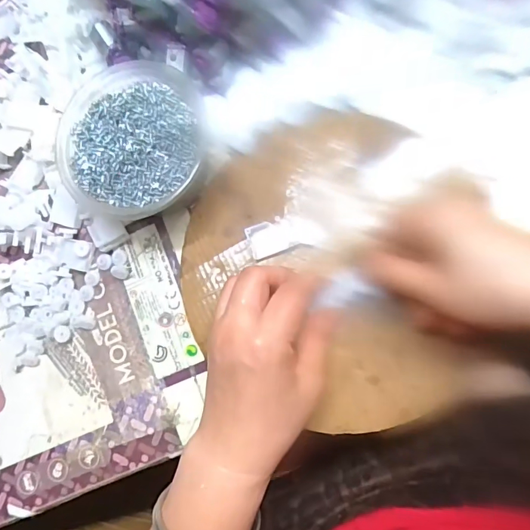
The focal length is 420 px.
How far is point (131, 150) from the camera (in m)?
0.292
